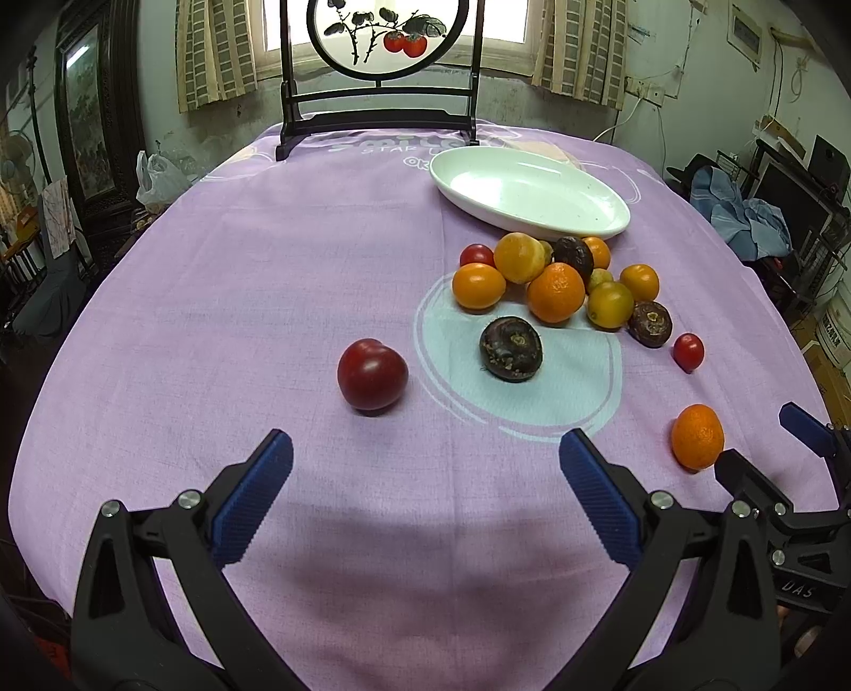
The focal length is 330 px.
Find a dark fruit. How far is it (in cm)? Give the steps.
Position in the image: (509, 344)
Opposite edges: (501, 317), (522, 380)
Apparent span = √((522 − 501)² + (380 − 317)²) = 66 px
Actual span ≈ 4.3 cm
Depth = focal length × actual span ÷ apparent span = 330 × 4.3 ÷ 66 = 21.5 cm
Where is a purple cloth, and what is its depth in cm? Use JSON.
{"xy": [426, 548], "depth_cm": 13.3}
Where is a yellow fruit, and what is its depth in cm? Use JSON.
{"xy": [518, 255], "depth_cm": 22.1}
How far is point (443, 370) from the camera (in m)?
0.204
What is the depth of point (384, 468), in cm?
16.1
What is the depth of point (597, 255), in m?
0.258
